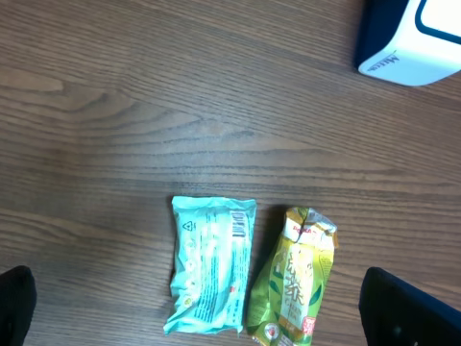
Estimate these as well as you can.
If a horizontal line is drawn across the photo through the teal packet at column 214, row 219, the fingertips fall below it.
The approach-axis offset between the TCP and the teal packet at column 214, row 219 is 0.17 metres.
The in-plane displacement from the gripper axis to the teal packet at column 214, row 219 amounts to 0.02 metres to the right and 0.09 metres down.
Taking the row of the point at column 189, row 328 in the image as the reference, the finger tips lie above it.
